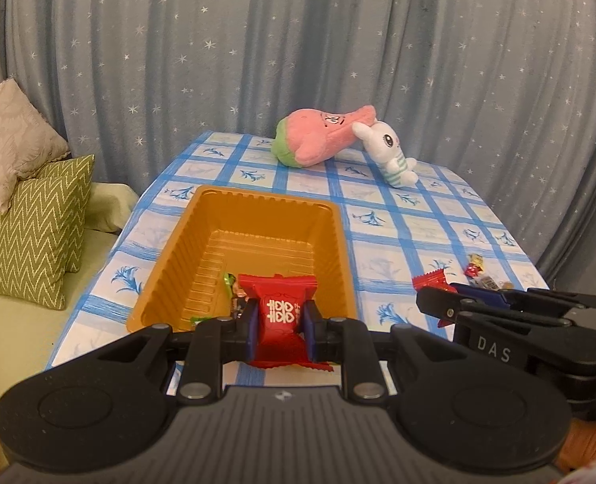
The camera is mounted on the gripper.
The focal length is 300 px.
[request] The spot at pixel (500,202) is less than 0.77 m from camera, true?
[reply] No
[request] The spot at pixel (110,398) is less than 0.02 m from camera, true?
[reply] No
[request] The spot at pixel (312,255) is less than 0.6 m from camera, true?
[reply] Yes
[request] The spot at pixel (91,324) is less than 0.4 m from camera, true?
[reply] Yes
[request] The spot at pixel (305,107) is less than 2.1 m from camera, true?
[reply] Yes
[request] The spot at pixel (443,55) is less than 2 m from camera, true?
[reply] Yes
